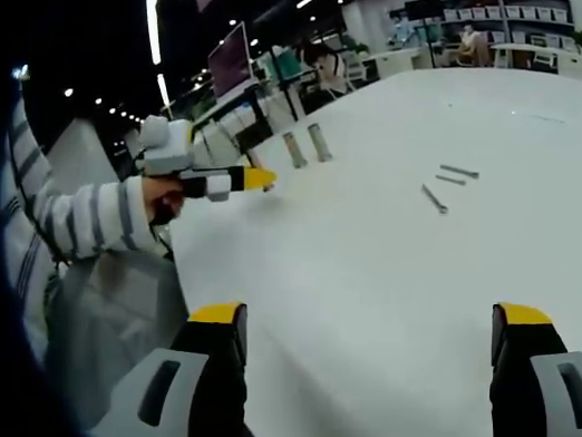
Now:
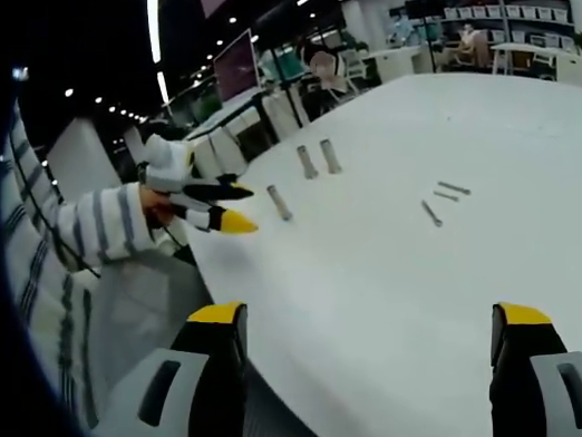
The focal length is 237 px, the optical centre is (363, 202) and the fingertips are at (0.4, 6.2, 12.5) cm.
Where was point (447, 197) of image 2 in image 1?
[451, 181]
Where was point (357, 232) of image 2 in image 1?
[349, 221]
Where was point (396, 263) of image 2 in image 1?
[392, 256]
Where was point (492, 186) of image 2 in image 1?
[498, 172]
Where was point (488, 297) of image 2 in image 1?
[493, 286]
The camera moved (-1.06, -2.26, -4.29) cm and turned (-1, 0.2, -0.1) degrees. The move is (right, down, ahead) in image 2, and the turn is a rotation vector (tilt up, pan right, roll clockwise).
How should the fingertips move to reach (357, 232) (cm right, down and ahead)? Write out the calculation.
In image 1: (349, 221)
Lens distortion: small
Corrected for the turn = (349, 221) rotated by (1, -0.2, 0.1) degrees = (348, 217)
Shift in y = 217 - 232 = -15 px
Pixels from centre = 217 - 202 = 15 px
Depth = (focal length * move down - pixels from centre * move ahead) / shift = (237 * (-2.26) - 15 * (-4.29)) / (-15) = (-535.62 - (-64.35)) / (-15) = -471.27 / (-15) = 31.4 cm
Right of the camera = (x - centre x) * depth / focal length = (357 - 363) * 31.4 / 237 = -0.8 cm
Down from the camera = (y - centre y) * depth / focal length = (232 - 202) * 31.4 / 237 = 4.0 cm
From the fingertips = (right, down, depth) - fingertips = (-0.8, 4.0, 31.4) - (0.4, 6.2, 12.5) = (-1.2, -2.2, 18.9) cm
Would the fingertips close on that exact spot? no
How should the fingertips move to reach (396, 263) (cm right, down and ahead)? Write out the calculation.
In image 1: (392, 256)
Lens distortion: too large to triangulate
Depth: about 25.2 cm
Right of the camera: about 3.6 cm
Down from the camera: about 6.7 cm
From the fingertips = (right, down, depth) - fingertips = (3.6, 6.7, 25.2) - (0.4, 6.2, 12.5) = (3.2, 0.5, 12.7) cm
Would the fingertips close on that exact spot? no
